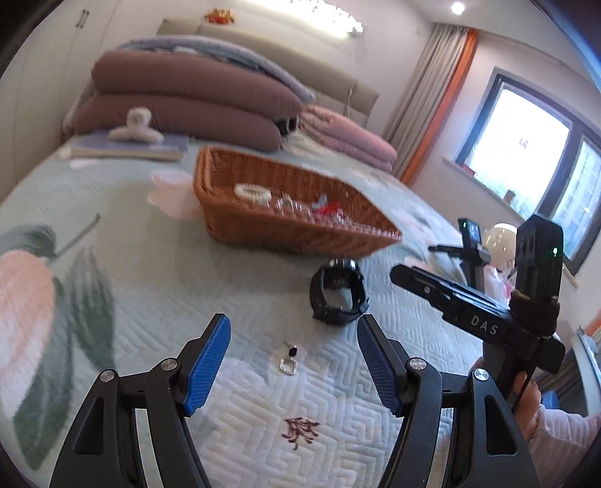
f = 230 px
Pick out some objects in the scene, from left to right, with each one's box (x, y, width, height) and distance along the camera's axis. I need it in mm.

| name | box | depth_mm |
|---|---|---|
| brown folded quilt | [74, 93, 207, 59] | 478 |
| white plush toy | [108, 107, 56, 37] | 338 |
| brown wicker basket | [194, 146, 208, 112] | 214 |
| white bead bracelet | [234, 184, 38, 21] | 321 |
| silver earring | [280, 342, 18, 34] | 179 |
| pink folded blanket | [300, 116, 92, 57] | 1247 |
| pink folded blanket | [304, 105, 93, 57] | 1181 |
| black smartwatch | [310, 258, 58, 67] | 241 |

